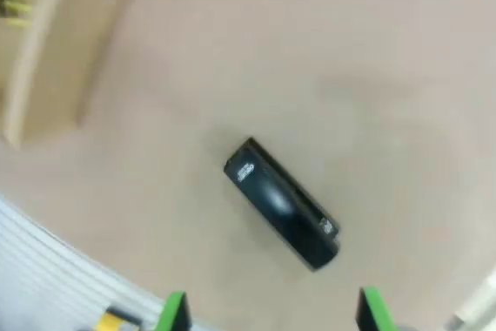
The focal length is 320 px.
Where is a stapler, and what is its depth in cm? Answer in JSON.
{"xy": [282, 204], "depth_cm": 24.2}
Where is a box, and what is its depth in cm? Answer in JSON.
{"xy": [43, 69], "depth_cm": 17.7}
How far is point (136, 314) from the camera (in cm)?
52.3
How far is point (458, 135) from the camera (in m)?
0.255
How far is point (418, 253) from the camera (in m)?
0.302
